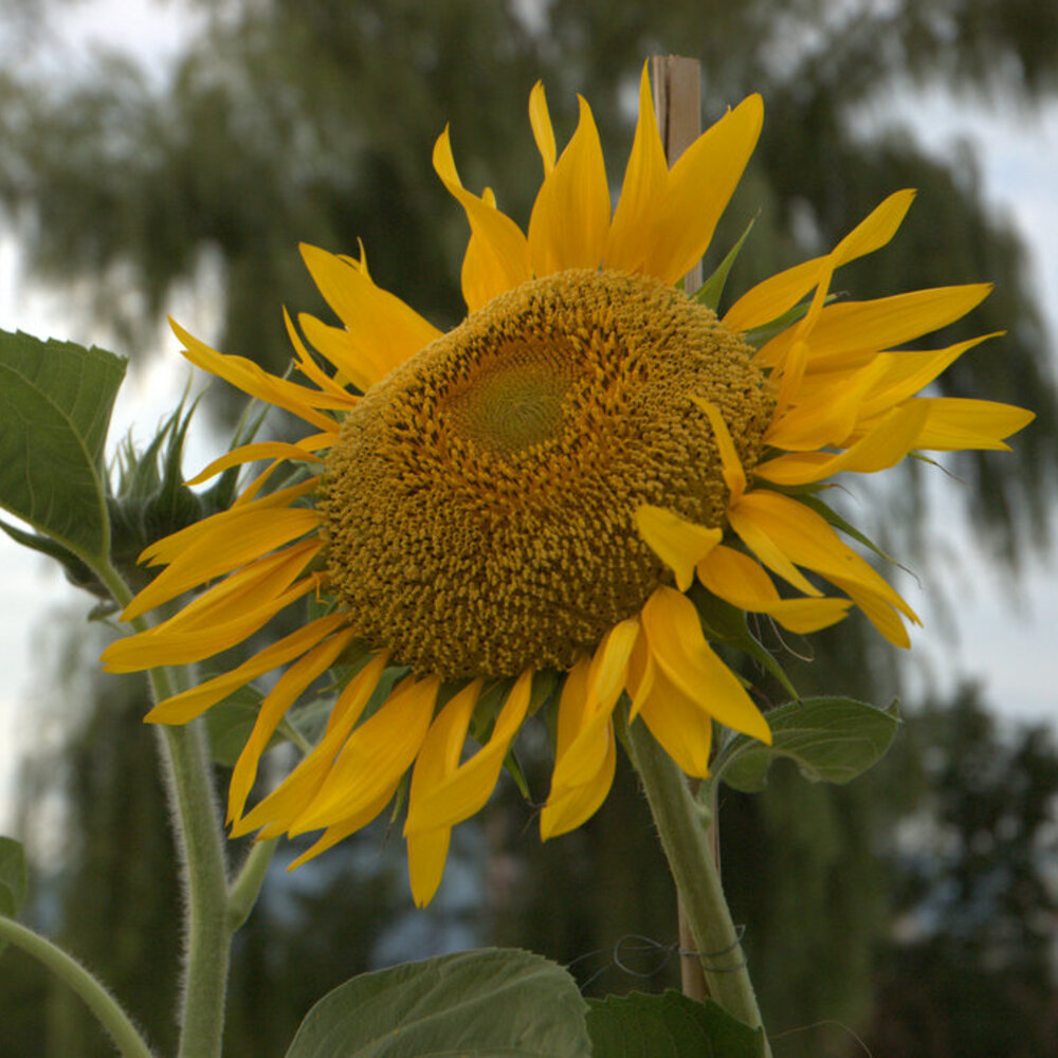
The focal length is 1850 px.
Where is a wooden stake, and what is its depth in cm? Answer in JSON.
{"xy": [676, 138], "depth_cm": 87.5}
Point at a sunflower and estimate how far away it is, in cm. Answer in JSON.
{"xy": [548, 493], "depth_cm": 71.3}
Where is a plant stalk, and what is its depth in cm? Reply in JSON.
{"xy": [695, 877], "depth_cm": 72.1}
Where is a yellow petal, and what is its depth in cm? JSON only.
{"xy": [199, 636], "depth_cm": 72.9}
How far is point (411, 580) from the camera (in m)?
0.728
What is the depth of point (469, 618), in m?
0.714
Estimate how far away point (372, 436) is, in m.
0.763
